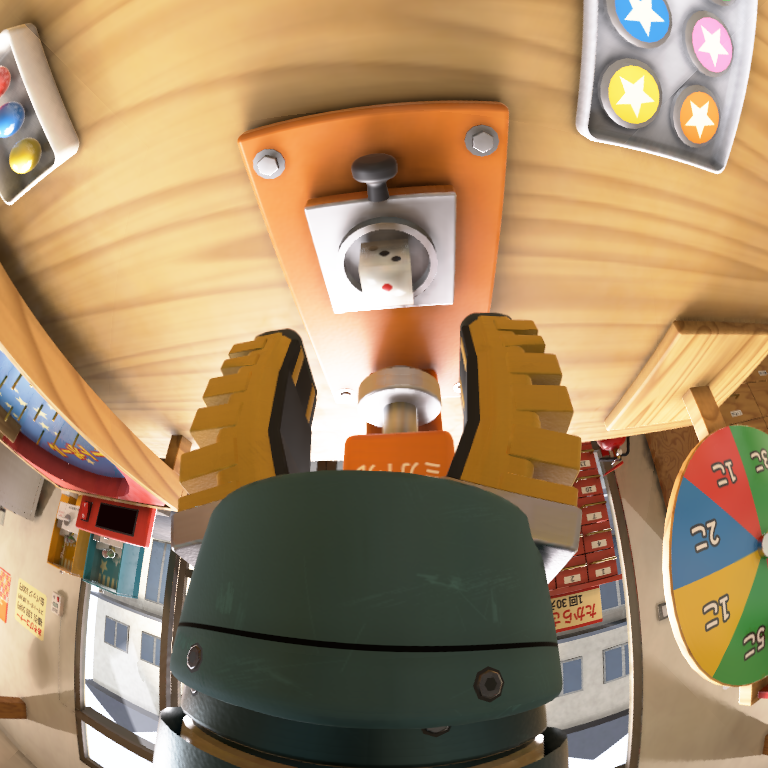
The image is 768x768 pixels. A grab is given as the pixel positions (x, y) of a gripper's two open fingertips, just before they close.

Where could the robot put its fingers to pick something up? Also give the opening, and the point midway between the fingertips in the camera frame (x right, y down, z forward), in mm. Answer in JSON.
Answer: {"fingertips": [[337, 166], [412, 158]], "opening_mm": 38, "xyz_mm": [-5, -110, 149]}

